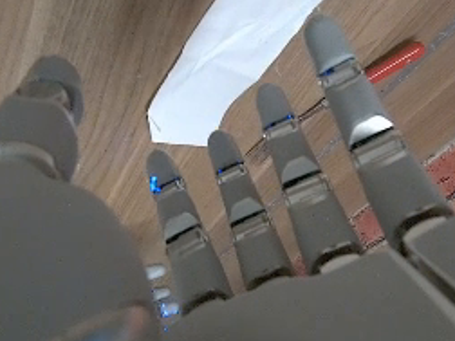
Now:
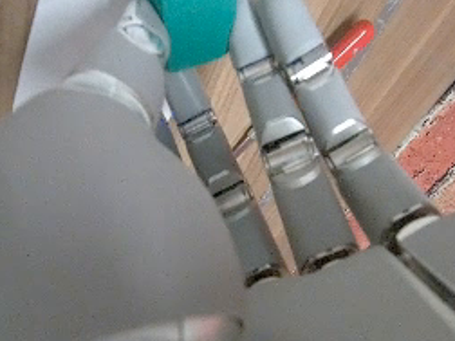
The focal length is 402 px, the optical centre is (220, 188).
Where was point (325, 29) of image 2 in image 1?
[390, 44]
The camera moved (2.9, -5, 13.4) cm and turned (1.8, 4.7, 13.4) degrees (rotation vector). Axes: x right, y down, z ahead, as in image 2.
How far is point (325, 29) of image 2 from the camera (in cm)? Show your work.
In image 1: (390, 44)
Lens distortion: small, but non-square pixels can throw off triangulation
Depth ≈ 25.5 cm
